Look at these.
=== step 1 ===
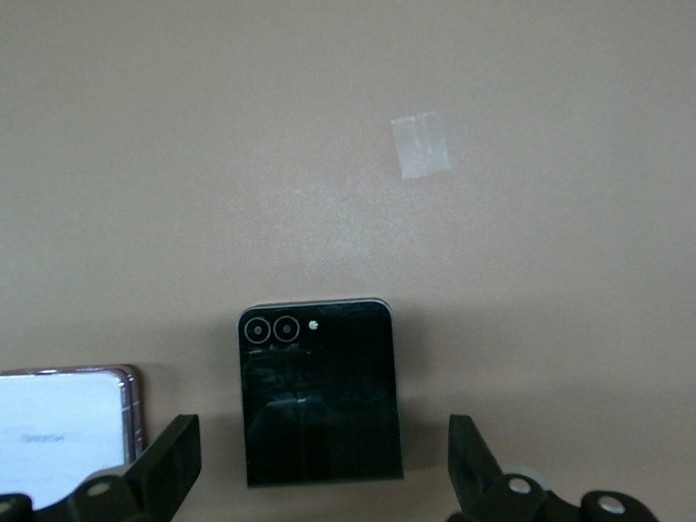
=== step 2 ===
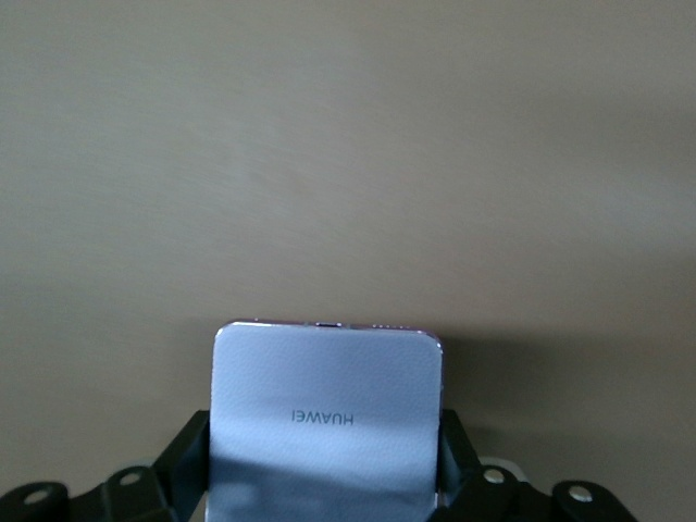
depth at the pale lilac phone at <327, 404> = 13.3 centimeters
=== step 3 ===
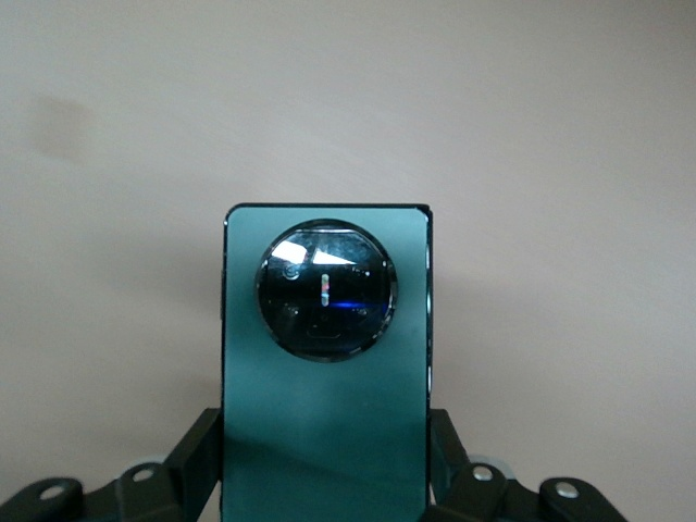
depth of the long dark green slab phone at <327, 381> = 13.6 centimeters
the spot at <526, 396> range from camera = 24.2 centimeters
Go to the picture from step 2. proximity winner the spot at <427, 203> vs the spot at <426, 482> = the spot at <426, 482>
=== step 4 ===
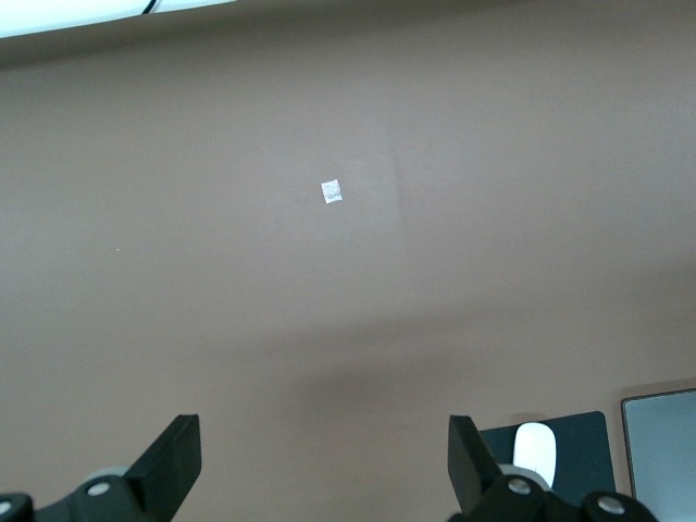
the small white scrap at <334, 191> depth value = 59.9 centimeters
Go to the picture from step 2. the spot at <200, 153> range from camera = 17.8 centimeters
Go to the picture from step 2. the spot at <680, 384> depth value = 18.0 centimeters
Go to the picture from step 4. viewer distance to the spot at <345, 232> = 60.3 centimeters
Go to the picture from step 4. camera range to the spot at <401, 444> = 62.1 centimeters
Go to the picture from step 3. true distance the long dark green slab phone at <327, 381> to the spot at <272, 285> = 3.6 centimeters
